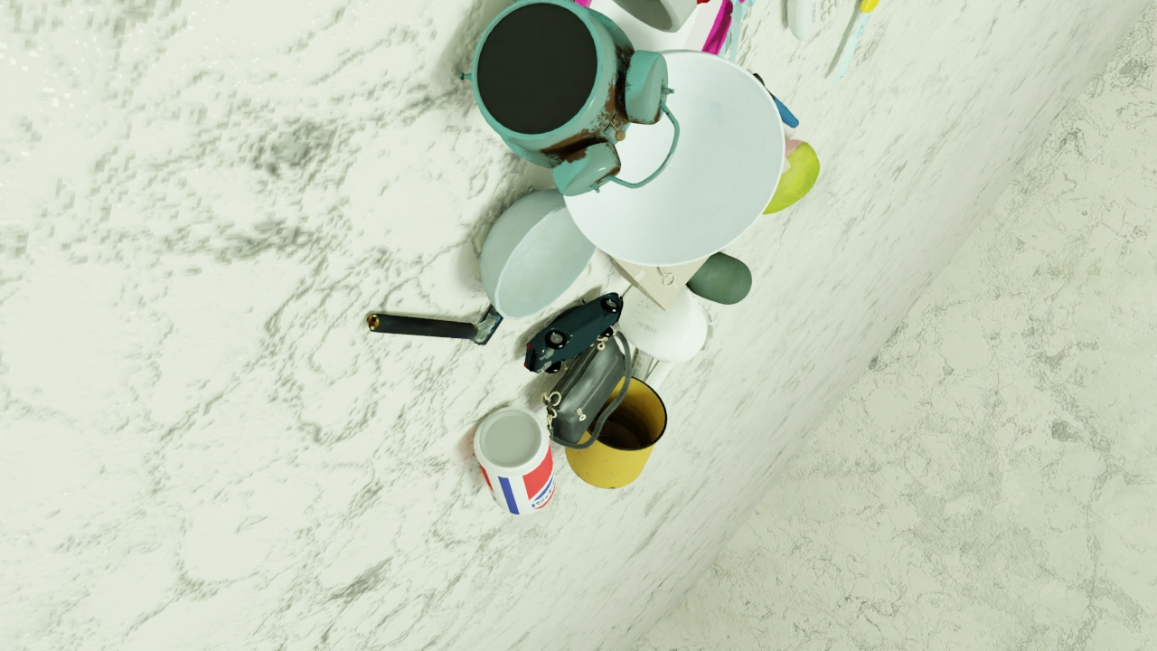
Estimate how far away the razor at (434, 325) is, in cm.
60.0
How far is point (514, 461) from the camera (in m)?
0.785
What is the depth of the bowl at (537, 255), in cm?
60.0
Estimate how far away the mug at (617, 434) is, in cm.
93.5
